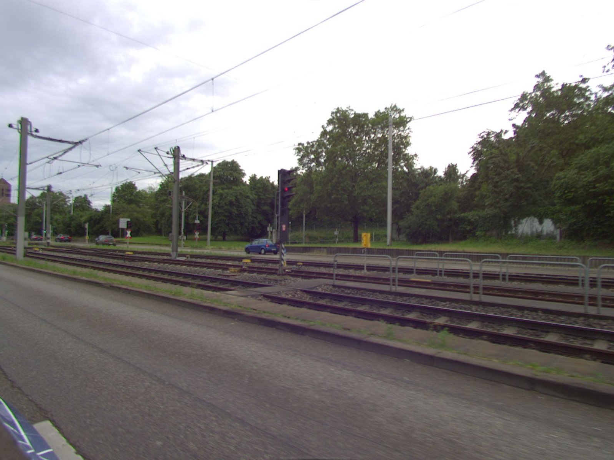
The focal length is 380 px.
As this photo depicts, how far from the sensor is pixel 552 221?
993 inches

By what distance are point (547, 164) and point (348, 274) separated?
2096 centimetres

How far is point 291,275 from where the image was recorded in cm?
1472

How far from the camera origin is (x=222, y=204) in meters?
67.7

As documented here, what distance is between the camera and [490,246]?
2616cm

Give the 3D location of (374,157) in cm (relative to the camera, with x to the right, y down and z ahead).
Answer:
(748, -779, 4192)

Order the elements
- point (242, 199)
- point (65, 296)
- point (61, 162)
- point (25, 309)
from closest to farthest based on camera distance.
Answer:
1. point (25, 309)
2. point (65, 296)
3. point (61, 162)
4. point (242, 199)

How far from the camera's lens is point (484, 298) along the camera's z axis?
28.4ft

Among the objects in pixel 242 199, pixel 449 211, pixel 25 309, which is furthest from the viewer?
pixel 242 199

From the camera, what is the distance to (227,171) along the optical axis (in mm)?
72082

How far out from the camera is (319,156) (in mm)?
42839

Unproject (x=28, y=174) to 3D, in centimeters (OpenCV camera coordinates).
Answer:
(-1546, -298, 2171)

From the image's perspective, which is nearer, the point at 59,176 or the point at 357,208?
the point at 59,176

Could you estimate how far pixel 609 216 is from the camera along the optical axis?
21.9 meters

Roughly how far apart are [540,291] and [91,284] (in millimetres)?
12733

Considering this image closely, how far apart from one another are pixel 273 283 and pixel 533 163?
2185cm

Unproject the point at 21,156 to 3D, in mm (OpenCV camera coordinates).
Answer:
(-15790, -3978, 21617)

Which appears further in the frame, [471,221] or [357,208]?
[357,208]

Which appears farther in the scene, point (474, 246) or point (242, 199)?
point (242, 199)

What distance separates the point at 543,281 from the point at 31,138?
26176 mm

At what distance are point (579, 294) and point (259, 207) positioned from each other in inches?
2830

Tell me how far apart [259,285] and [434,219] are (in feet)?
72.1

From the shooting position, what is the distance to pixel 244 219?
6991 centimetres
